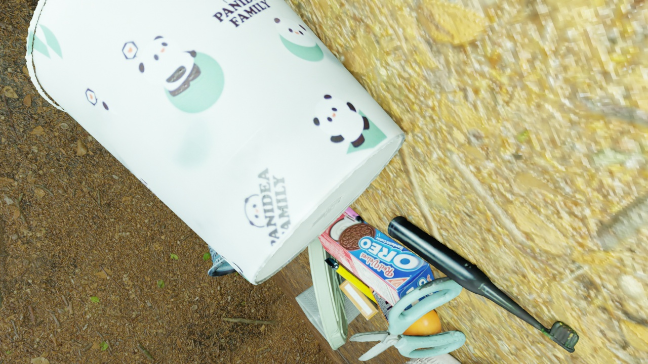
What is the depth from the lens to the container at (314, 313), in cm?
97.6
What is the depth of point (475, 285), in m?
0.43
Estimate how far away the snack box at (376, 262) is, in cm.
63.1
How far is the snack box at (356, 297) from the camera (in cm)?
85.5
